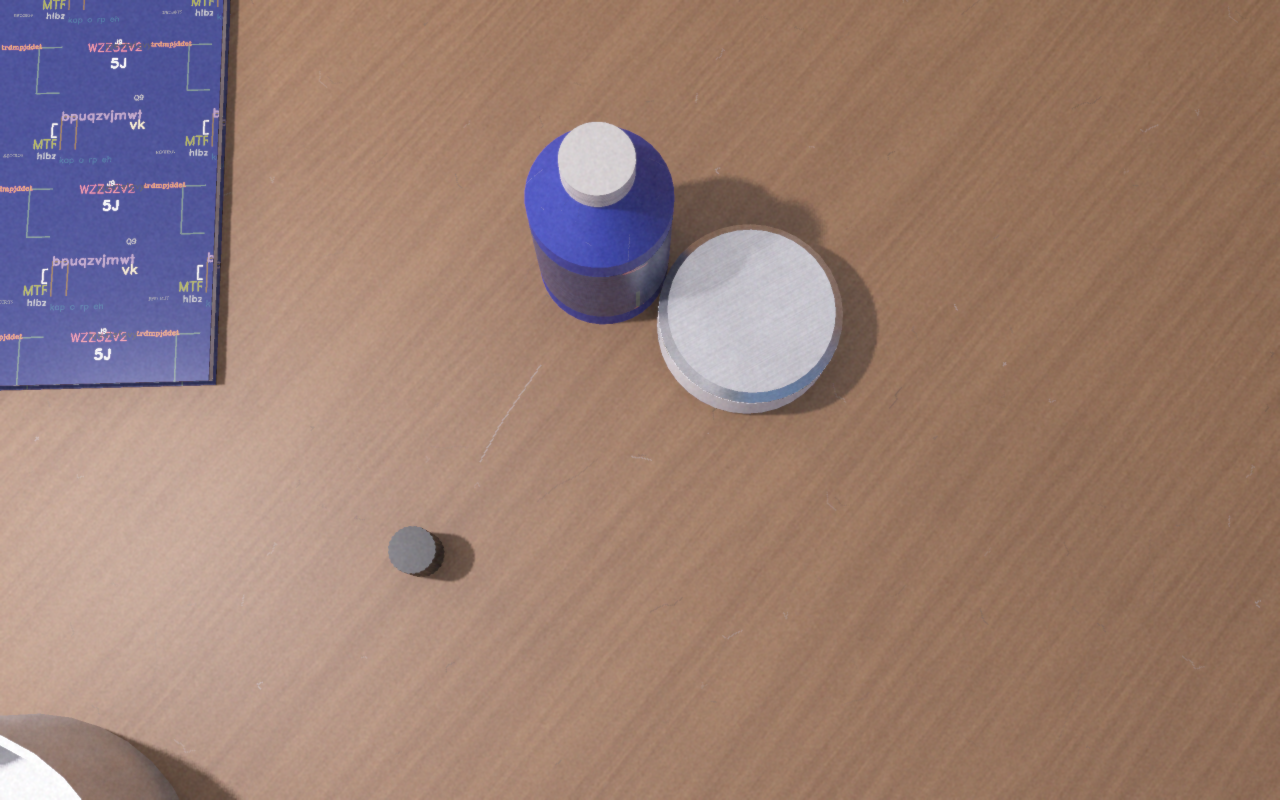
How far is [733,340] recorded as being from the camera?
57.7cm

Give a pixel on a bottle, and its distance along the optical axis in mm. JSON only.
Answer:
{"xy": [601, 221], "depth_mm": 506}

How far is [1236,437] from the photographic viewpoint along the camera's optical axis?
606mm

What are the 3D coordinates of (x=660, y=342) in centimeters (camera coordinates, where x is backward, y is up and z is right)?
(-59.8, 2.7, 1.0)

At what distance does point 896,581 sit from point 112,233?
16.07 inches

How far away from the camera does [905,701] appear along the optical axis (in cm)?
58.1

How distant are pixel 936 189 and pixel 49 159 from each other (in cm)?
43.4

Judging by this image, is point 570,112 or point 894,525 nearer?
point 894,525

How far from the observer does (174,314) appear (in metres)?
0.602

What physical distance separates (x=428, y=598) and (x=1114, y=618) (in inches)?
12.55

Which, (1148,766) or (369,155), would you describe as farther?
(369,155)

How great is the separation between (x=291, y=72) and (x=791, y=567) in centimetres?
34.9

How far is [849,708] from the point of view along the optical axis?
580mm

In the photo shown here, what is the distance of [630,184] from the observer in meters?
0.495

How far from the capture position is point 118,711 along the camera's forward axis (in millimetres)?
578

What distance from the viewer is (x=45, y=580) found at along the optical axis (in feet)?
1.932

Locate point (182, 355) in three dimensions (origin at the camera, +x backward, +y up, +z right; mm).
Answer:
(-598, 21, -216)

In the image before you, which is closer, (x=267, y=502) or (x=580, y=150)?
(x=580, y=150)
